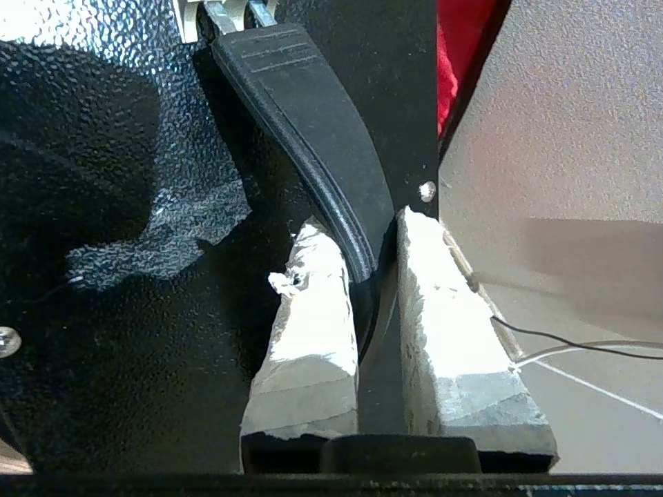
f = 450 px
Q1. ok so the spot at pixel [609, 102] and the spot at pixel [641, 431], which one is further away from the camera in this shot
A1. That's the spot at pixel [641, 431].

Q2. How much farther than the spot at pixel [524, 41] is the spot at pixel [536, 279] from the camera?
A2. Close to 20.4 centimeters.

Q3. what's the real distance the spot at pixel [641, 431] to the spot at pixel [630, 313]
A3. About 26.0 centimeters, straight-line.

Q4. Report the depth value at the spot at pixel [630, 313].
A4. That's 41.0 centimeters.

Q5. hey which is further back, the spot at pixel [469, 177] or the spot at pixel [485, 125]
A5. Looks like the spot at pixel [469, 177].

